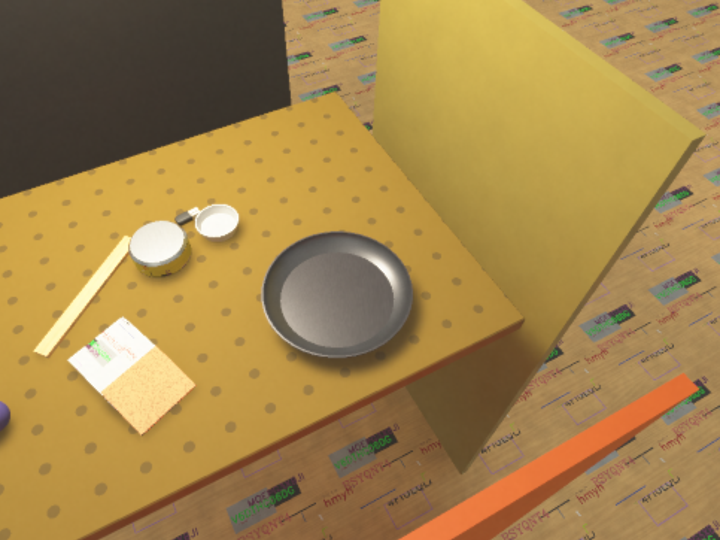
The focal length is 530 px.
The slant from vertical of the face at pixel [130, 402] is 78 deg.
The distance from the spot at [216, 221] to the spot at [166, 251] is 10.4 cm.
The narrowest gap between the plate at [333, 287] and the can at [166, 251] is 12.7 cm.
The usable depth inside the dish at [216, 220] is 1.5 cm.
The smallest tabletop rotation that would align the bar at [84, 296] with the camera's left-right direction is 70 deg.
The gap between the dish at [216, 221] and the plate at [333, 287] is 9.1 cm.
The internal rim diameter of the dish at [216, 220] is 6.3 cm.
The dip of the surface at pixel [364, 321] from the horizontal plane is 0 deg.
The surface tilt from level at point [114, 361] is 0 deg.
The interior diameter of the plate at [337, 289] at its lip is 20.4 cm.
